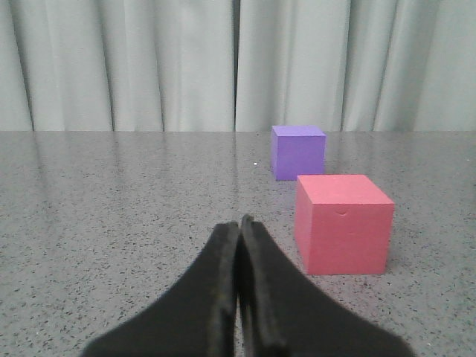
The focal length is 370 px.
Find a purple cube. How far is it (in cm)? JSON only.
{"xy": [297, 150], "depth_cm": 46.2}
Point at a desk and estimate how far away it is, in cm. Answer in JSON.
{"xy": [112, 222], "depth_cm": 36.5}
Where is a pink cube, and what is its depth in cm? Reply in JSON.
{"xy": [343, 222], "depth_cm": 27.4}
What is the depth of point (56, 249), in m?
0.319
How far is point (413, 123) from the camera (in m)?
0.743
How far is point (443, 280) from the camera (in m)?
0.284
